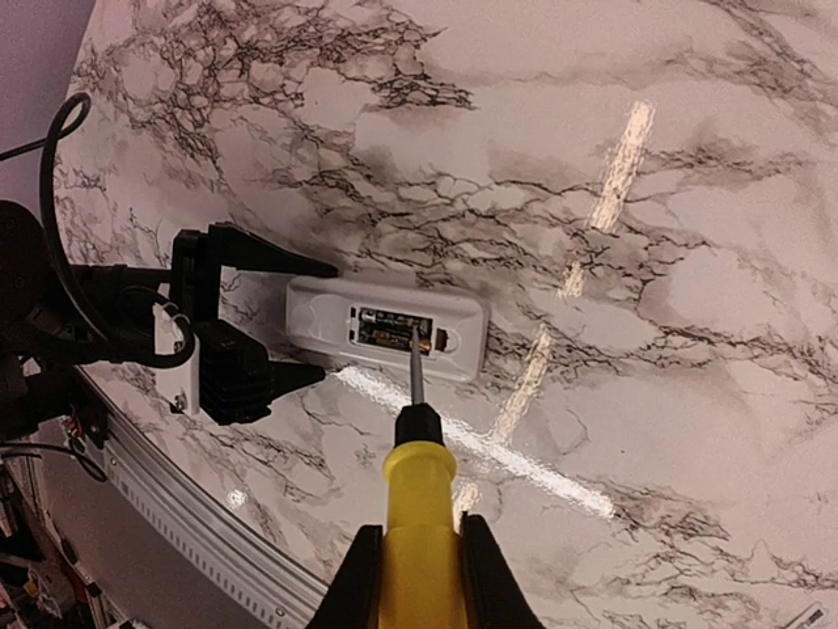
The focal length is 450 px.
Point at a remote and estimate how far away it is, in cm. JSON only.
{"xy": [314, 321], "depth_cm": 27.6}
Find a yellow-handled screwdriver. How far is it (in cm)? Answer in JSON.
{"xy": [419, 498], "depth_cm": 9.3}
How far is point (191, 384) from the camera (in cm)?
17.2
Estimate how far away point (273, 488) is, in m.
0.34
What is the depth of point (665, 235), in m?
0.21
